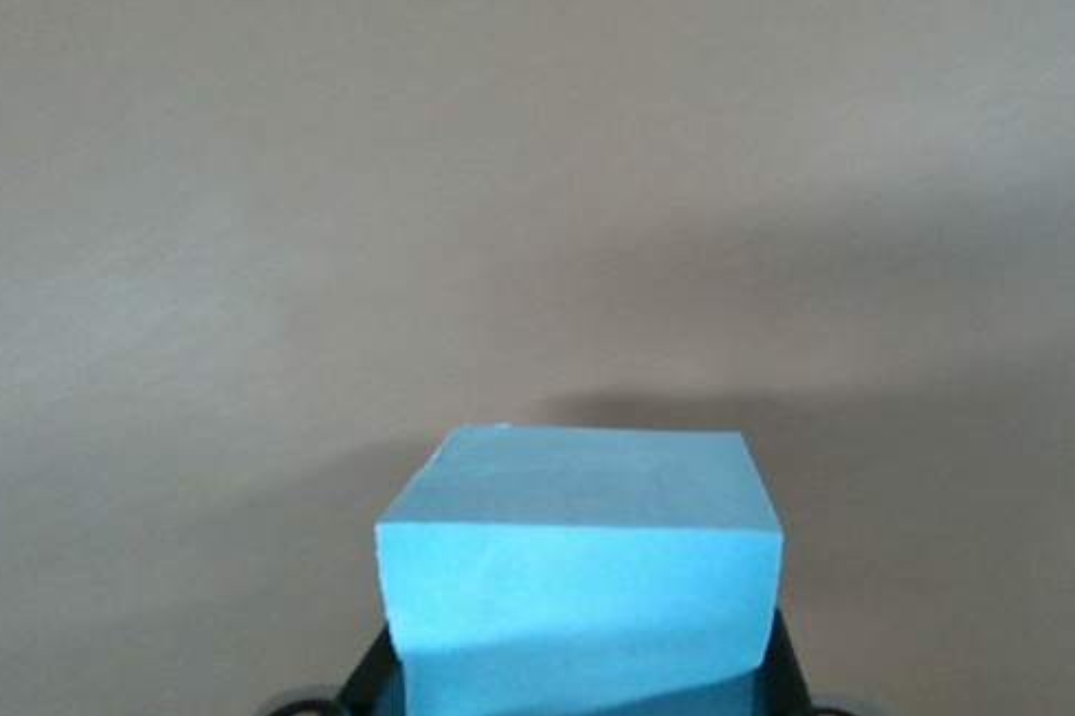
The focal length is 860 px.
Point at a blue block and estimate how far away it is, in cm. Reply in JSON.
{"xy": [579, 578], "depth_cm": 12.0}
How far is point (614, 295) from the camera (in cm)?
23.4
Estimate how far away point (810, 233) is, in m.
0.238
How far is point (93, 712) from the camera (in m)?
0.228
